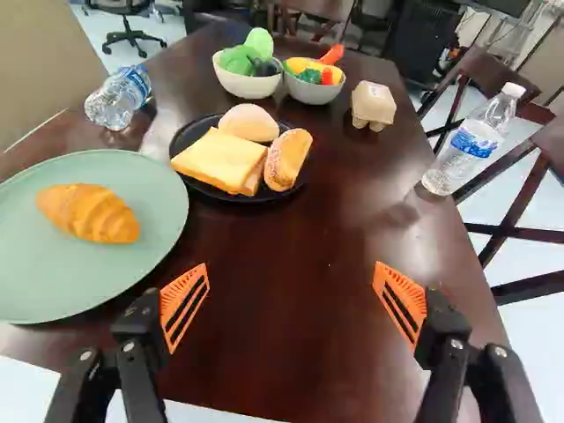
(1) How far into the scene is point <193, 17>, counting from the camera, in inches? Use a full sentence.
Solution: The distance from the camera to point <193, 17> is 73.7 inches.
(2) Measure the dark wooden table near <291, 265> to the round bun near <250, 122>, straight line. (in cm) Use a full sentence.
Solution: The distance of the dark wooden table near <291, 265> from the round bun near <250, 122> is about 27.2 centimeters.
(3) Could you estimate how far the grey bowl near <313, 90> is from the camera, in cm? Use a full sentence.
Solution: From the lens, the grey bowl near <313, 90> is about 50.2 centimeters away.
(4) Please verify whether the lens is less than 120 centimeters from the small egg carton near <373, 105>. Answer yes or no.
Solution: yes
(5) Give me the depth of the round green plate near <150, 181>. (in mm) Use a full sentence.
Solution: Measured from the camera, the round green plate near <150, 181> is 316 millimeters away.
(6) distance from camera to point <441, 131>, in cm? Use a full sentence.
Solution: Point <441, 131> lies at roughly 83.4 centimeters from the camera.
